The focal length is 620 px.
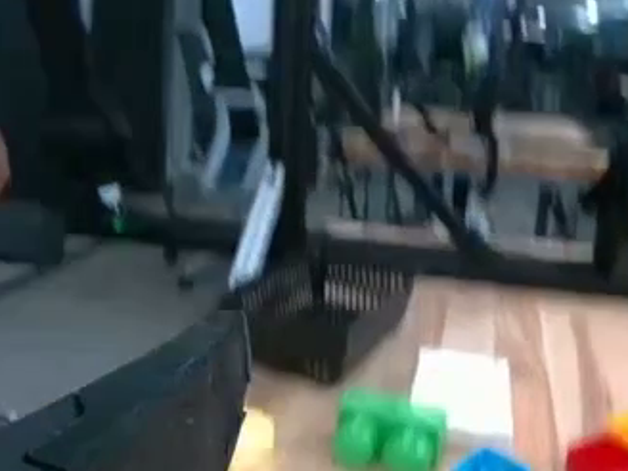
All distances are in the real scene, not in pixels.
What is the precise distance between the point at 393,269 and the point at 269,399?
18.3 centimetres

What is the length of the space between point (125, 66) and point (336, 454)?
12.164 feet

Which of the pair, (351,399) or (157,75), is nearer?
(351,399)

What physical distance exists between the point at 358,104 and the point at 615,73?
12.312 ft

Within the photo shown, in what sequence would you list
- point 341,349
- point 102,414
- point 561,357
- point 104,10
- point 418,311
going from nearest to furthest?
point 102,414 → point 341,349 → point 561,357 → point 418,311 → point 104,10

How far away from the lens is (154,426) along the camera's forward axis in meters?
0.075

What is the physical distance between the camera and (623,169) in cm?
57.3

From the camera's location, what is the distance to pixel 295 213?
67.3cm

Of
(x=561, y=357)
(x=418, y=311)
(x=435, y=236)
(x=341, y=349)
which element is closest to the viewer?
(x=341, y=349)

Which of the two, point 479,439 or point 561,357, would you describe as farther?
point 561,357

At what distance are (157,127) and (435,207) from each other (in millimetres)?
3365

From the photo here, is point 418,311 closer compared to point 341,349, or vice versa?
point 341,349

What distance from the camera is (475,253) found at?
647 mm

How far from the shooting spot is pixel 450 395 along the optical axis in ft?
1.317

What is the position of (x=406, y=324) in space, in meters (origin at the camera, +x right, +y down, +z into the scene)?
(0.084, 0.080, 0.553)

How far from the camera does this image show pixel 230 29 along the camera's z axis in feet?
12.155

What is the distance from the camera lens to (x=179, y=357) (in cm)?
8.7

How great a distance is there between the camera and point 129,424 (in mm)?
71

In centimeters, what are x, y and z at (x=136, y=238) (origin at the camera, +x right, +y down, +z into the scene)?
(-20.3, 0.3, 76.4)

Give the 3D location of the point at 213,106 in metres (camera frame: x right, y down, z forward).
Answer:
(-0.390, -0.518, 2.573)

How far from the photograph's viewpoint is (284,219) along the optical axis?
2.195 ft

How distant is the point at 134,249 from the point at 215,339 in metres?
0.696

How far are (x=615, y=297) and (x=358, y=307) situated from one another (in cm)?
27.5
